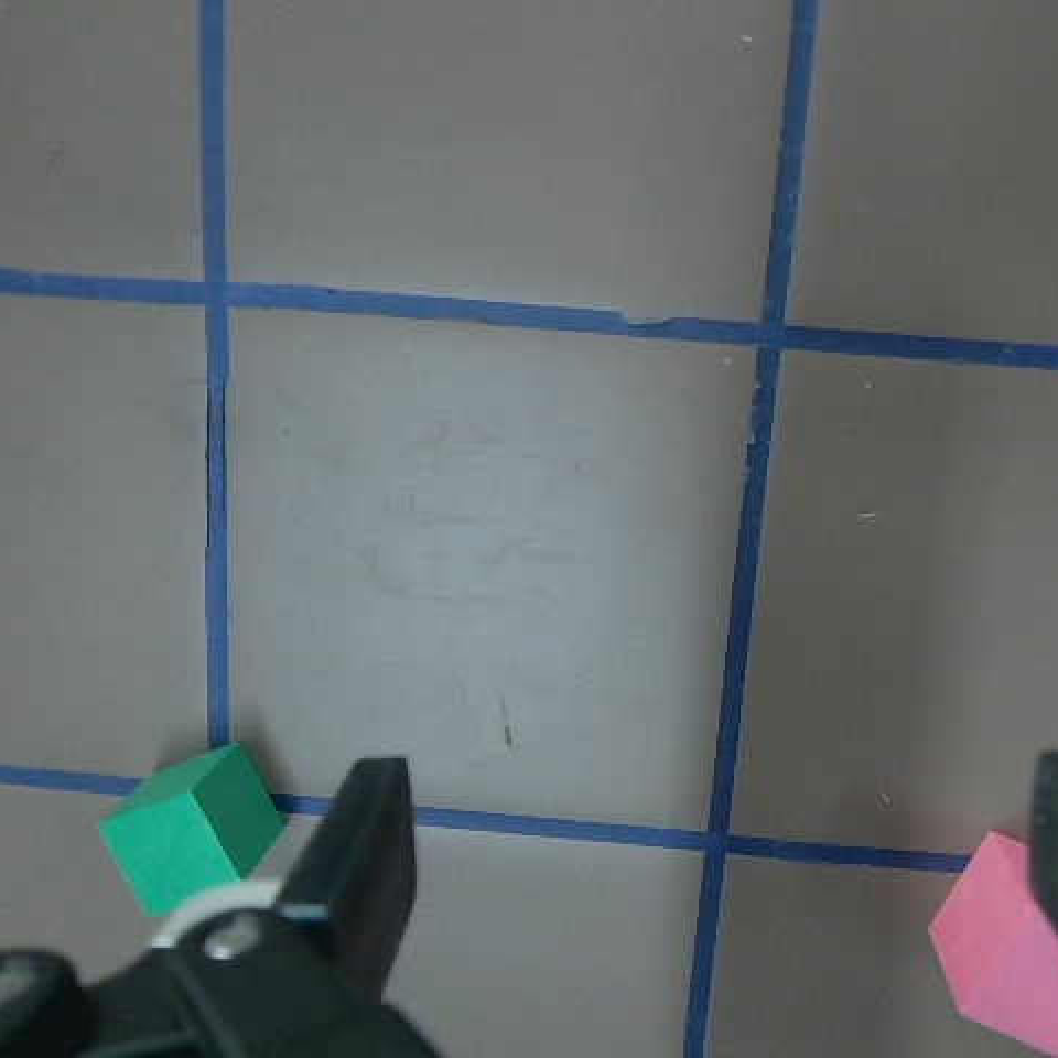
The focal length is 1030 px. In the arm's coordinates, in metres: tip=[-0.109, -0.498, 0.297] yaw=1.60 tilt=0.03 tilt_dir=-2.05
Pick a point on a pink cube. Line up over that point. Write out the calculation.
Pink cube: at (1017, 981)
Spot straight below the gripper: (704, 485)
Offset right in the image ≈ 0.123 m
Offset up in the image ≈ -0.193 m
Image right, in the arm's axes = (cos(yaw), sin(yaw)) = (cos(1.60), sin(1.60)) = (-0.029, 1.000)
Image up, in the arm's axes = (-sin(yaw), cos(yaw)) = (-1.000, -0.029)
Move = offset right * image right + offset up * image up = 0.123 * (-0.029, 1.000) + (-0.193) * (-1.000, -0.029) = (0.189, 0.129) m
Target = tip + move = (-0.109, -0.498) + (0.189, 0.129) = (0.080, -0.369) m
Length of the move = sqrt(0.189^2 + 0.129^2) = 0.229 m
Already lined up (within 0.02 m)? 0.229 >= 0.02, so no
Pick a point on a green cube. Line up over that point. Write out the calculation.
Green cube: at (199, 825)
Spot straight below the gripper: (704, 485)
Offset right in the image ≈ -0.212 m
Offset up in the image ≈ -0.133 m
Image right, in the arm's axes = (cos(yaw), sin(yaw)) = (cos(1.60), sin(1.60)) = (-0.029, 1.000)
Image up, in the arm's axes = (-sin(yaw), cos(yaw)) = (-1.000, -0.029)
Move = offset right * image right + offset up * image up = -0.212 * (-0.029, 1.000) + (-0.133) * (-1.000, -0.029) = (0.139, -0.208) m
Target = tip + move = (-0.109, -0.498) + (0.139, -0.208) = (0.030, -0.706) m
Length of the move = sqrt(0.139^2 + (-0.208)^2) = 0.250 m
Already lined up (within 0.02 m)? 0.250 >= 0.02, so no
